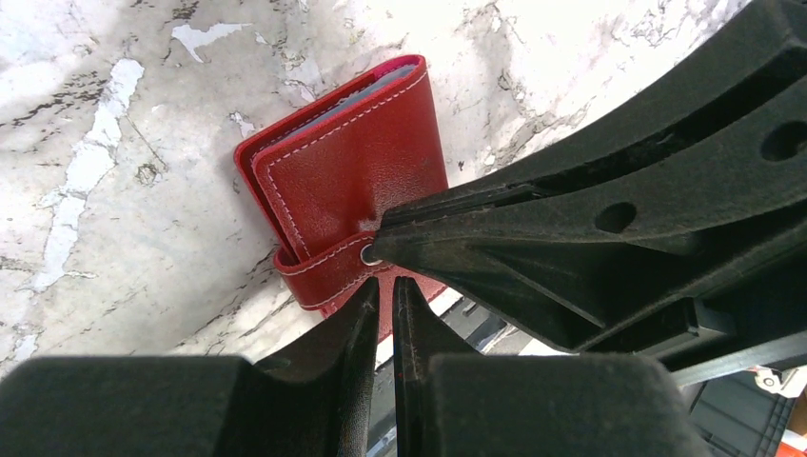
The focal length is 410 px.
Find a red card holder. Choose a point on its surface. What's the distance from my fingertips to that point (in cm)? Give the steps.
Where the fingertips would meet: at (387, 285), depth ≈ 14.9 cm
Red card holder: at (345, 161), depth ≈ 13.4 cm
Ahead = object depth - fingertip depth = 13.4 - 14.9 = -1.5 cm
Right of the fingertips ≈ -1.3 cm
Down from the fingertips ≈ -4.2 cm
Distance = √(ahead² + right² + down²) = √((-1.5)² + (-1.3)² + (-4.2)²) = 4.6 cm
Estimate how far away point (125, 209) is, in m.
0.11
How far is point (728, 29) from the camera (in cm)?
9.3
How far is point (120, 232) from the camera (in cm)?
11.3
